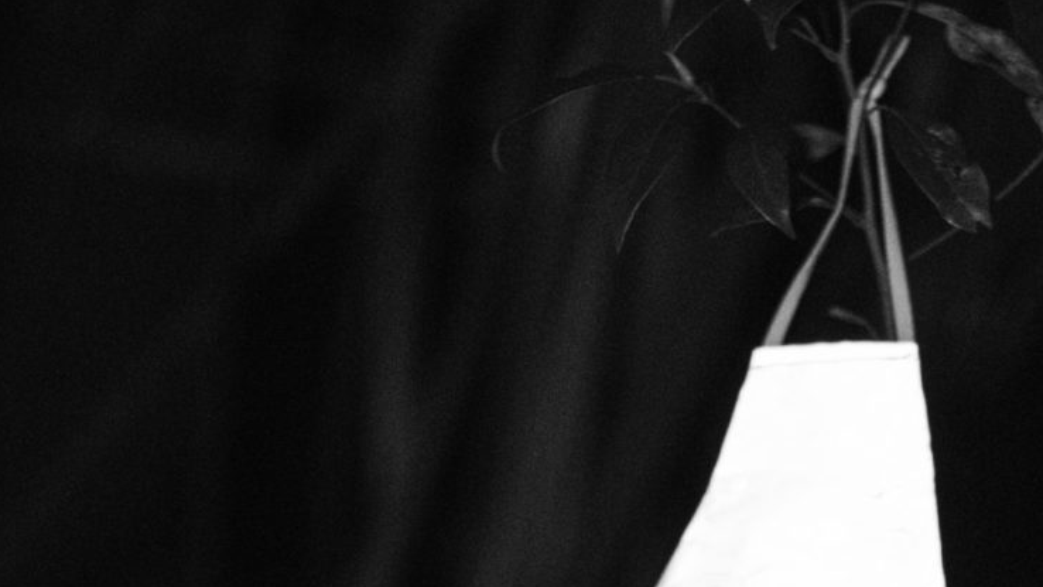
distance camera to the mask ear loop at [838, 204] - 1099 millimeters
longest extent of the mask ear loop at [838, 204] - 95 millimeters
